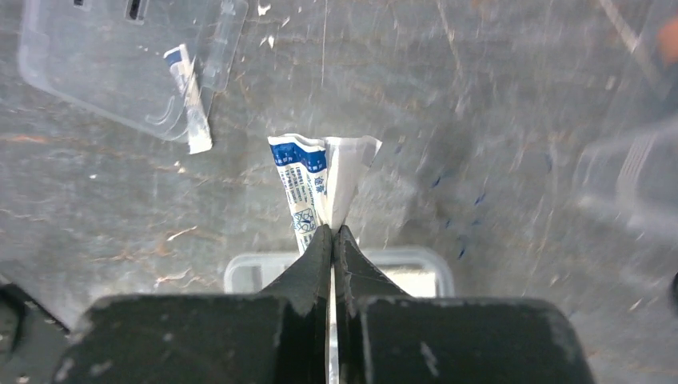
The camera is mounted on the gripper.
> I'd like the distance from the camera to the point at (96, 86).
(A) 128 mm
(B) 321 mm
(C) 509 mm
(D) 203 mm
(B)
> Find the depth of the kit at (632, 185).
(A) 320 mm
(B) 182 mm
(B)
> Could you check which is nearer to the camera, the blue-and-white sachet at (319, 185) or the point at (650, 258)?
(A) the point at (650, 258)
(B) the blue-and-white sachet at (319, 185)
(B)
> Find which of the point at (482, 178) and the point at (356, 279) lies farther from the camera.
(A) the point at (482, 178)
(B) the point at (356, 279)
(A)
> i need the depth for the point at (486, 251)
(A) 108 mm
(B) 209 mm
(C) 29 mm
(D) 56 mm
(B)
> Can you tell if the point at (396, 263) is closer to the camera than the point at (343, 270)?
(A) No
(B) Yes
(A)
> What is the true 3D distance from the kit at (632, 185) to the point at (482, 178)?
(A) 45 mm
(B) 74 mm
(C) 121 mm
(B)
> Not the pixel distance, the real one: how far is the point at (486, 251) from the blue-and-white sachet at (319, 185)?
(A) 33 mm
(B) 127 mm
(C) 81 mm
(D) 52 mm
(B)
